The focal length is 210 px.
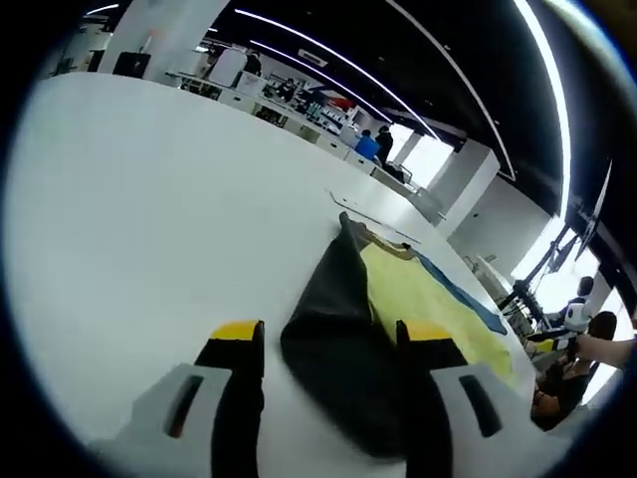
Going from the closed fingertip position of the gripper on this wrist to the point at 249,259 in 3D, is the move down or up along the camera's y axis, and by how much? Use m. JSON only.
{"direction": "up", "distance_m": 0.029}

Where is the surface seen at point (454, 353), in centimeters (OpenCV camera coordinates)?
(5.6, 5.2, 6.9)

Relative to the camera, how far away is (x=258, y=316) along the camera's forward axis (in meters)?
0.129

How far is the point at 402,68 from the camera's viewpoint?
117.56 inches

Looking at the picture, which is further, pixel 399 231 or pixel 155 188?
pixel 399 231

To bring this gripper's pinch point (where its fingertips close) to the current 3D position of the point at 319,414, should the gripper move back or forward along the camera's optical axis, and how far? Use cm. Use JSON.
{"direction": "back", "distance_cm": 3.4}

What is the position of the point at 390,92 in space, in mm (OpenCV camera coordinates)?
(1571, -3560, 4224)

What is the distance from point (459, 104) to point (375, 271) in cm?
435.9

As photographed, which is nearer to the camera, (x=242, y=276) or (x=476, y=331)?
(x=242, y=276)

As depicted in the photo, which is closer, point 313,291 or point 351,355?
point 351,355

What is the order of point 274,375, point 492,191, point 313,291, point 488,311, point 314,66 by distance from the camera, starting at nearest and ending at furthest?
1. point 274,375
2. point 313,291
3. point 488,311
4. point 492,191
5. point 314,66

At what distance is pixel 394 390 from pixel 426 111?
5.802m

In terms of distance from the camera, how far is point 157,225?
127mm

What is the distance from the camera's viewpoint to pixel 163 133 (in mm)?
237

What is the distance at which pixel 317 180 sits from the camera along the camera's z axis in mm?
452

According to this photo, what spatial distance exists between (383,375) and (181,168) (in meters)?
0.299

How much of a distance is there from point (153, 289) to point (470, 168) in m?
4.797

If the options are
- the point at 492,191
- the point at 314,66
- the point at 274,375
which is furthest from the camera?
the point at 314,66

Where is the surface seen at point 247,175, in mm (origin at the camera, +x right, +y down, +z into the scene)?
(-119, -86, 286)

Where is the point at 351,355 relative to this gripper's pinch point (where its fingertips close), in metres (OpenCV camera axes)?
(0.020, 0.038, 0.011)

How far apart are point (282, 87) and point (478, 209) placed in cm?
596.0

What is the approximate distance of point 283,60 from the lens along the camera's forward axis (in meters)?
4.527

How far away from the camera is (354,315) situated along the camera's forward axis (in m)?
0.159

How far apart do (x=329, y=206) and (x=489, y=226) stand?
200.75 inches

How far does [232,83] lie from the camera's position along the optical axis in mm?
1528

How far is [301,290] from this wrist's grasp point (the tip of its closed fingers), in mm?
52

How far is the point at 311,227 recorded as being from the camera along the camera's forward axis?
27.0 cm
